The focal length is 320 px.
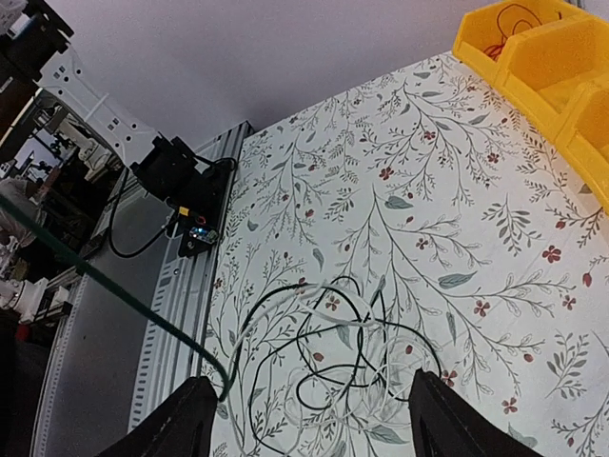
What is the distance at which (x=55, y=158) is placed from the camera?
8.635 ft

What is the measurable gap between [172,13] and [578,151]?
631mm

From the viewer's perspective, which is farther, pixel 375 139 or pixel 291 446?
pixel 375 139

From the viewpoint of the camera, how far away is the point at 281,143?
530mm

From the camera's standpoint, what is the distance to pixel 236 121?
0.661 metres

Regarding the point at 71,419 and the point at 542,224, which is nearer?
the point at 542,224

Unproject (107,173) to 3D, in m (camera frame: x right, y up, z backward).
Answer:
(-0.817, 0.216, -1.153)

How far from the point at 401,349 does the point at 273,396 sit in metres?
0.128

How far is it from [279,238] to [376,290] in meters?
0.152

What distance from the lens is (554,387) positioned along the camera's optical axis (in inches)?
6.56

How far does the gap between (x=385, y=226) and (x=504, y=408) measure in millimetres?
210

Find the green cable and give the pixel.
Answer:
[144, 309]

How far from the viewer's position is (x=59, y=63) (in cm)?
28.0

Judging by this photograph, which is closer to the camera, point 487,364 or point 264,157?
point 487,364

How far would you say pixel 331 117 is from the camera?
0.498 m

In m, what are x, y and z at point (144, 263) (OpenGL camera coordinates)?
(-0.295, -0.067, -0.540)

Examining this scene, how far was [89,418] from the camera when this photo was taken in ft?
1.258

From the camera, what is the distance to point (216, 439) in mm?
277
